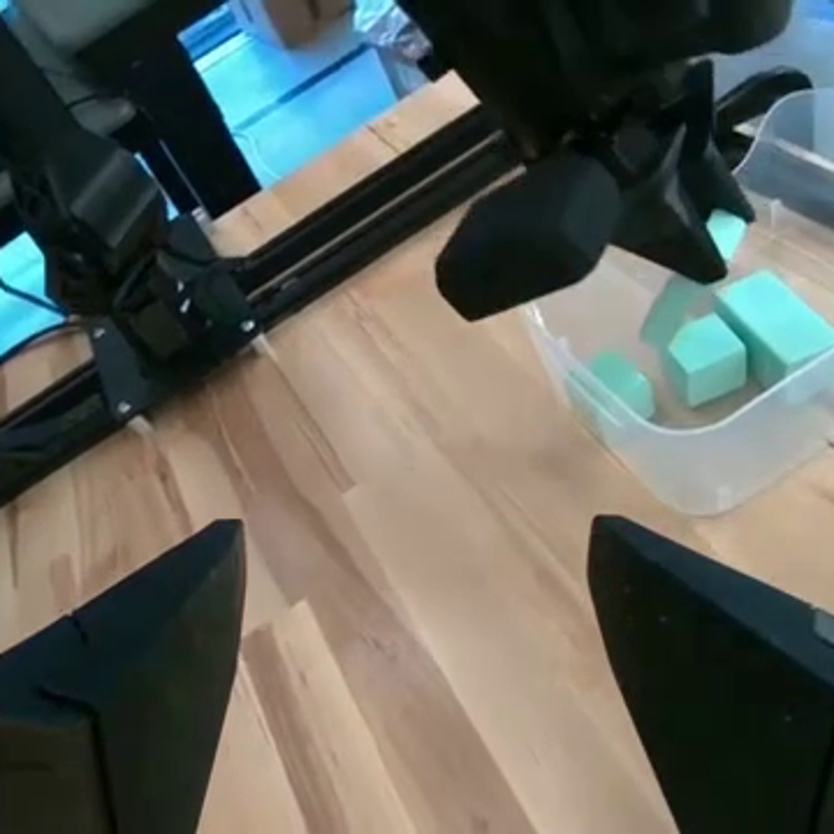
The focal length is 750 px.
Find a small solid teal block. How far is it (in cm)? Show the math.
Pixel: (703, 355)
Edges: (686, 324), (722, 394)
Span in the image = sqrt((722 - 686)**2 + (394 - 324)**2) = 79 px
Real span ~ 3.9 cm
Distance = focal length * real span / span in the image = 750 * 3.9 / 79 = 37.0 cm
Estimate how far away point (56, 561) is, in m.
0.498
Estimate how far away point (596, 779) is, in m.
0.300
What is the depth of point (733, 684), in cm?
7.2
